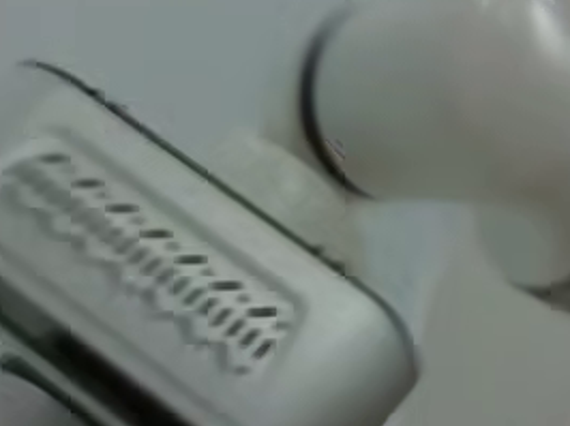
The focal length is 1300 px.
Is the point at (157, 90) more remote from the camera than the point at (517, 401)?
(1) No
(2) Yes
1
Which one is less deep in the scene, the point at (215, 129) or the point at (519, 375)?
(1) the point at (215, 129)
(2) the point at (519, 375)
1
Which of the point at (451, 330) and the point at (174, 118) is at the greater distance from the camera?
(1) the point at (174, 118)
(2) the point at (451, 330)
2
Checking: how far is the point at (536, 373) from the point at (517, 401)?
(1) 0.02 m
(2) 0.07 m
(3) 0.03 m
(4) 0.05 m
4
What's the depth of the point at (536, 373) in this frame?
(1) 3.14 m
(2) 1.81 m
2
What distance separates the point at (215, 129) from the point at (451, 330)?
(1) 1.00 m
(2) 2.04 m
1
